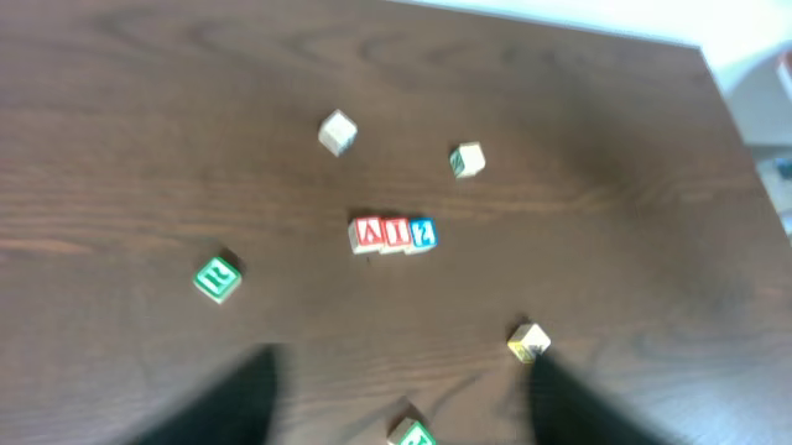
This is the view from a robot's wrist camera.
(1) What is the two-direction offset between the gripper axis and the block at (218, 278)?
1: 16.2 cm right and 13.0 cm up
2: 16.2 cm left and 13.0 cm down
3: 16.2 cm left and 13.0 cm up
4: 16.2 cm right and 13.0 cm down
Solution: 2
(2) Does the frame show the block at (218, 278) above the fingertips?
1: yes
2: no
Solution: 1
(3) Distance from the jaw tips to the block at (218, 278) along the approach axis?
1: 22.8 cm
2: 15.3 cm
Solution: 1
